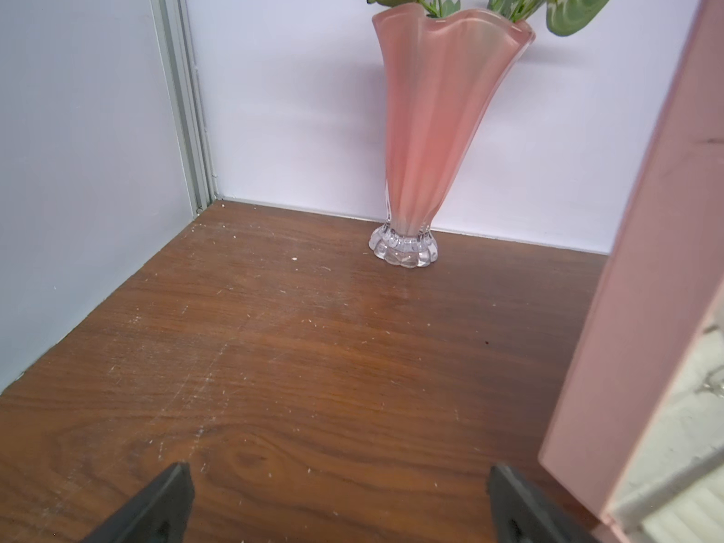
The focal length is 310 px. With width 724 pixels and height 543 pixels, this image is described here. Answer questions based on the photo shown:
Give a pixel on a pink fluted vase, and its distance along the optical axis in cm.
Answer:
(433,138), 35.6 cm

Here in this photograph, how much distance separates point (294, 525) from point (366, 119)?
1.529 ft

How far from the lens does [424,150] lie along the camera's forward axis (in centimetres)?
36.7

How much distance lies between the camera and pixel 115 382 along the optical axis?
0.236 metres

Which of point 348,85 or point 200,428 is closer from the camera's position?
point 200,428

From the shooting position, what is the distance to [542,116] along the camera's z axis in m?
0.453

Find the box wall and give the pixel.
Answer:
(658,281)

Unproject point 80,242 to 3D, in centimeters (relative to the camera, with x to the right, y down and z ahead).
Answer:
(-30.8, -3.0, 31.2)

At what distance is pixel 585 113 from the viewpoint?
17.52 inches

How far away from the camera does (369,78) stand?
44.9 centimetres

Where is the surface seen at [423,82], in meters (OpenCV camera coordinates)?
(0.059, -0.175, 0.322)

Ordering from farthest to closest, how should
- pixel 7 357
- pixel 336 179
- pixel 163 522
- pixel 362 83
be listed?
pixel 336 179, pixel 362 83, pixel 7 357, pixel 163 522

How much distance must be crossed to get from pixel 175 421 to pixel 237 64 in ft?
1.515

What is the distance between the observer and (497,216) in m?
0.527

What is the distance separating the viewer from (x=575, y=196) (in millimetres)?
497

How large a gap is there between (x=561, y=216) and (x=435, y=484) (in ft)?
1.477

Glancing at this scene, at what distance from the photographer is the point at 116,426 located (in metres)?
0.207

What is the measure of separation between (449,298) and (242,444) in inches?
10.73
